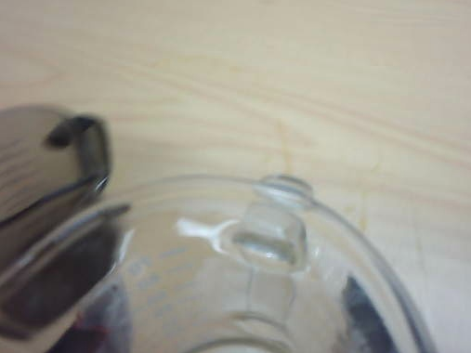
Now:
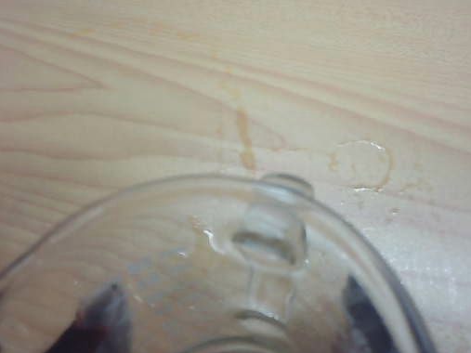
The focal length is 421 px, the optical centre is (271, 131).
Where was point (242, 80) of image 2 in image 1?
[279, 101]
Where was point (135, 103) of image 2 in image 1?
[204, 113]
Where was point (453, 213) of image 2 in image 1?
[419, 187]
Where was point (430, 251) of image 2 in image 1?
[403, 208]
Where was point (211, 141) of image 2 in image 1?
[259, 139]
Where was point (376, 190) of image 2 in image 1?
[370, 173]
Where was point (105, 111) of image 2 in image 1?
[183, 117]
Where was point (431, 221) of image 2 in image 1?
[405, 192]
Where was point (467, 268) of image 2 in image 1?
[426, 218]
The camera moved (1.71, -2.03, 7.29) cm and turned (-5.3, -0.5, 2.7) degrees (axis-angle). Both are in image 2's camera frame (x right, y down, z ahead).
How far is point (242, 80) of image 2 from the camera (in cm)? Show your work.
Same point in image 1: (279, 101)
Lens distortion: small
Without the rotation = (279, 101) rotated by (5.3, 0.5, -2.7) degrees = (280, 61)
Parallax in x = 280 - 242 = 38 px
Pixels from centre = 280 - 271 = 9 px
Depth = (focal length · move right - pixels from centre · move ahead) / parallax = (421 · 1.71 - 9 · 7.29) / 38 = (719.91 - 65.61) / 38 = 654.3 / 38 = 17.2 cm
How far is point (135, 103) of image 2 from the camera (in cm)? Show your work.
Same point in image 1: (204, 113)
Lens distortion: small
Without the rotation = (204, 113) rotated by (5.3, 0.5, -2.7) degrees = (206, 77)
Parallax in x = 206 - 135 = 71 px
Pixels from centre = 206 - 271 = -65 px
Depth = (focal length · move right - pixels from centre · move ahead) / parallax = (421 · 1.71 - (-65) · 7.29) / 71 = (719.91 - (-473.85)) / 71 = 1193.76 / 71 = 16.8 cm
